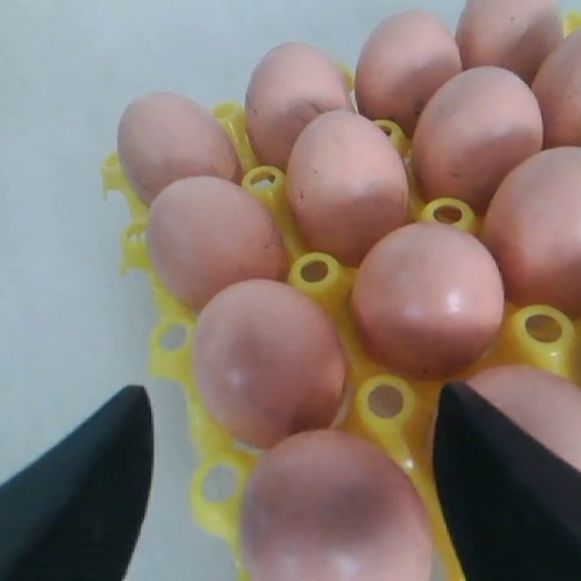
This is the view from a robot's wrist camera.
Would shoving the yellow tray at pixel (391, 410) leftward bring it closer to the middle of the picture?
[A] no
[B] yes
B
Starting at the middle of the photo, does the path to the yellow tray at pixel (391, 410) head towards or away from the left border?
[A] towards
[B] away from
B
